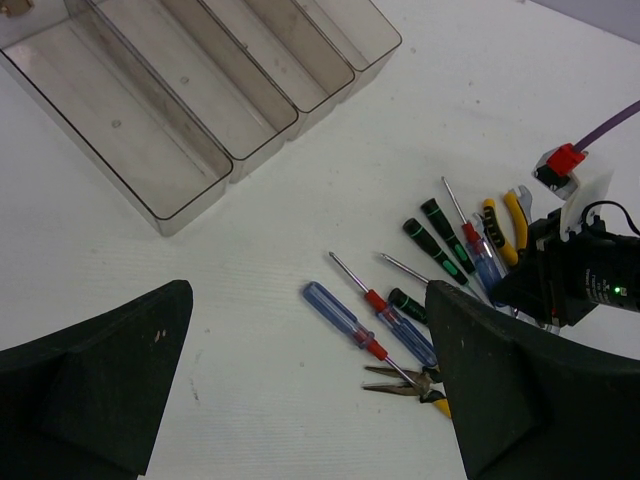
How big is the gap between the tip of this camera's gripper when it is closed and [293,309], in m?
0.227

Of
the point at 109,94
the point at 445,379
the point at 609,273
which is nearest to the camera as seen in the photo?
the point at 445,379

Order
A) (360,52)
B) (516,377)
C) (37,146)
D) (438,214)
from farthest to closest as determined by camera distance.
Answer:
1. (360,52)
2. (438,214)
3. (37,146)
4. (516,377)

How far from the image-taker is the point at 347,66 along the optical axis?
1.250 ft

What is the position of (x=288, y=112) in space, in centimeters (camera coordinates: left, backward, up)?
(3.2, -36.4, 12.4)

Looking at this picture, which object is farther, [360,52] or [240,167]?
[360,52]

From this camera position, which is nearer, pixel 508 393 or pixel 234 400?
pixel 508 393

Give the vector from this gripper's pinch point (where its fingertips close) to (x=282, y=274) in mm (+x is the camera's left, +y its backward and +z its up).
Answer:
(33, -225, -11)

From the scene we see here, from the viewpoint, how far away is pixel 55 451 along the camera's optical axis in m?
0.076

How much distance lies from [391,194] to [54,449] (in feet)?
1.282

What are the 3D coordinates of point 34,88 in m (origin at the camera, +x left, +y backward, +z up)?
(0.222, -0.297, 0.121)

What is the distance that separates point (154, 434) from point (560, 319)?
13.65 inches

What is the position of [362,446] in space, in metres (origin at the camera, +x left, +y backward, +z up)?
(-0.037, -0.364, -0.188)

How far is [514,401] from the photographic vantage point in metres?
0.081

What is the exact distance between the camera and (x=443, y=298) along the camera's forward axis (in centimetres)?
12.9

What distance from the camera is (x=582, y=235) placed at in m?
0.318

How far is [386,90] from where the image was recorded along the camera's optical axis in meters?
0.462

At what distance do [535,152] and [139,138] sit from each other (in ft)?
1.578

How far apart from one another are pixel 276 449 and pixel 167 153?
28.6cm

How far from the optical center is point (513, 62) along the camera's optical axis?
542 millimetres

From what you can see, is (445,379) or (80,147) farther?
(80,147)

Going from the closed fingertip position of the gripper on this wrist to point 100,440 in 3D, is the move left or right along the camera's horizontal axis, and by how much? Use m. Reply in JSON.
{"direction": "left", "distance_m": 0.046}

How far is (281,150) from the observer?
40.2 cm

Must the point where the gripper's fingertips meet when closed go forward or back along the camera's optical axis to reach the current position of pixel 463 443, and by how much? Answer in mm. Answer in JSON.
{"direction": "back", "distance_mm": 39}

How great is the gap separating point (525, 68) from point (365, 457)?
54.6 cm

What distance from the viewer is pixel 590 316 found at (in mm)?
486

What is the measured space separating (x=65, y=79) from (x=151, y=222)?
0.157m
